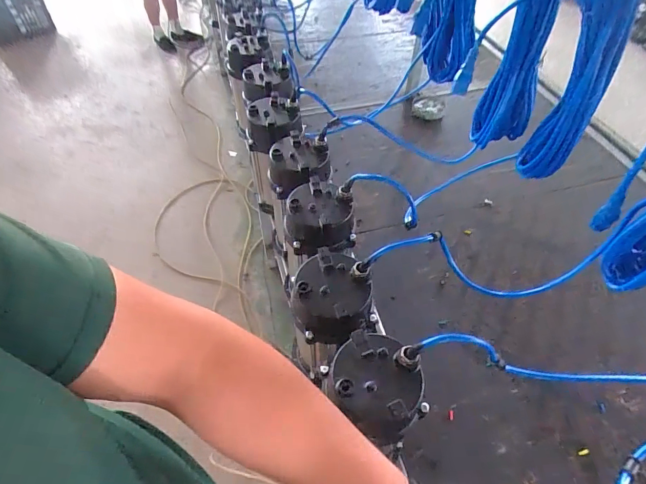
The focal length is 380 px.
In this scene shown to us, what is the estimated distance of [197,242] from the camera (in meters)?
2.008

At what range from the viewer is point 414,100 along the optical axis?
1.296 meters

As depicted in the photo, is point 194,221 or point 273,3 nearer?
point 273,3

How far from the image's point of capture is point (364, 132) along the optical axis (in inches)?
42.11

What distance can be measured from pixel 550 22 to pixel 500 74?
0.274 feet

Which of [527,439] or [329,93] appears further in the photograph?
[329,93]

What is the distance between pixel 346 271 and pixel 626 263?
0.343 m

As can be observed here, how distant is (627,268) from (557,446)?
1.208 feet

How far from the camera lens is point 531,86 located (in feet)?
1.884

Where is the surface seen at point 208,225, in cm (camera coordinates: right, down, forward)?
(-60.4, -8.9, 201.2)

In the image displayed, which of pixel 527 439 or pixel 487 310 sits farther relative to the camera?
pixel 487 310

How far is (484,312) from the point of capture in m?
0.801

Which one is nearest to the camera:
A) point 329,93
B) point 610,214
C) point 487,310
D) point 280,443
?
point 280,443

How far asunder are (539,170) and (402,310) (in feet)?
1.241

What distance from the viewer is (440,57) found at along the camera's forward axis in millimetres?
815

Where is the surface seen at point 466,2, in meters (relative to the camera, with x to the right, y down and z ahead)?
(0.251, -0.420, 0.670)

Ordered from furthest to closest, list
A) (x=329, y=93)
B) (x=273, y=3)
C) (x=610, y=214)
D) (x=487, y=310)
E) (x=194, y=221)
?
(x=194, y=221)
(x=329, y=93)
(x=273, y=3)
(x=487, y=310)
(x=610, y=214)

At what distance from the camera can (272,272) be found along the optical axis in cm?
180.8

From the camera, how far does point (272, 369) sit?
1.090 feet

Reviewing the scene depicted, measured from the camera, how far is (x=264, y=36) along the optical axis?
0.996 metres

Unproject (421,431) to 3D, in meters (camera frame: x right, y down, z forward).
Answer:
(0.174, 0.334, 0.673)

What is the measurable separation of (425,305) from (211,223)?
57.43 inches

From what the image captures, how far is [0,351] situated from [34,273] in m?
0.052
